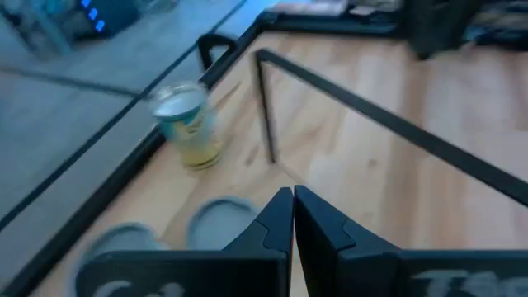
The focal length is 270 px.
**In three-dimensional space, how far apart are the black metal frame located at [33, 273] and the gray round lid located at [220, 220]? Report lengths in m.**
0.231 metres

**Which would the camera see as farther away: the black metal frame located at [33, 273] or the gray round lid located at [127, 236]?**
the black metal frame

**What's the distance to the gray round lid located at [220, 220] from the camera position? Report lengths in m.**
0.235 metres

